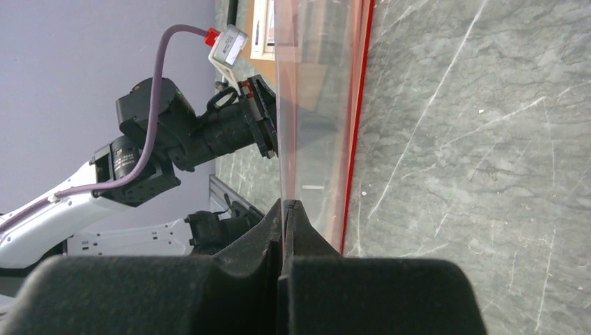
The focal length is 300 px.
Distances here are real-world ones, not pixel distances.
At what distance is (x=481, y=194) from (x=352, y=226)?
7.17 inches

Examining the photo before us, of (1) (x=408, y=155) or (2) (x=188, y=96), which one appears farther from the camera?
(2) (x=188, y=96)

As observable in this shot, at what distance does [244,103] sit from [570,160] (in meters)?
0.30

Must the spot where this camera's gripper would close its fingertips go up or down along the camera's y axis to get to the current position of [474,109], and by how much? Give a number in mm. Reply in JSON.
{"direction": "up", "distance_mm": 70}

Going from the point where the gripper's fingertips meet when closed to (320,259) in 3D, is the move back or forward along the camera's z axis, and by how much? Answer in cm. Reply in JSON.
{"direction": "back", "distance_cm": 11.5}

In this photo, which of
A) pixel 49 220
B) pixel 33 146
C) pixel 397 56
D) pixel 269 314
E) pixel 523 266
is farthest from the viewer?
pixel 33 146

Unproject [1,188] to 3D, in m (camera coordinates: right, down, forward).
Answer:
(-0.656, 0.050, 0.657)

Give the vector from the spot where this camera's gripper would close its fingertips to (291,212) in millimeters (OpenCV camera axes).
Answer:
(2, -1, -31)

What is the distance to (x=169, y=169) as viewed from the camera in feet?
1.25

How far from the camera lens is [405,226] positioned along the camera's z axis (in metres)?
0.34

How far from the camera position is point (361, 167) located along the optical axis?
396 mm

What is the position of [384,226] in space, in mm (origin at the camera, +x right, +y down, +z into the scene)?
(103, 74, 372)

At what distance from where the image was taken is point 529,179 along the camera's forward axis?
241mm

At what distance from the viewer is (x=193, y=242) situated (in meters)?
0.59

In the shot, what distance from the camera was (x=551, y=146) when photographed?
0.746 feet

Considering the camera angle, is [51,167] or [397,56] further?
[51,167]

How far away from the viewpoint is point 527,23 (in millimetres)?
233

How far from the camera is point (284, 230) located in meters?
0.10

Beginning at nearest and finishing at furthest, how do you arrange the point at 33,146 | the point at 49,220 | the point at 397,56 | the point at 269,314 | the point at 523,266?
the point at 269,314
the point at 523,266
the point at 397,56
the point at 49,220
the point at 33,146

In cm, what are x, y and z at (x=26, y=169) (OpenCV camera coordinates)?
(-61.8, 0.7, 67.2)

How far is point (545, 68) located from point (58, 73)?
33.87 inches

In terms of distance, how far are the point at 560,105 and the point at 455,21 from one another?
0.385 feet

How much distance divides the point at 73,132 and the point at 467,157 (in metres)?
0.82

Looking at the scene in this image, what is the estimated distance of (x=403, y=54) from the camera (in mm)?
328

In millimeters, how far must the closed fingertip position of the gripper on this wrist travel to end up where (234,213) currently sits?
614

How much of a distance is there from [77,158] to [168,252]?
14.96 inches

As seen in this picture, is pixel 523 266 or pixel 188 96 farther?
pixel 188 96
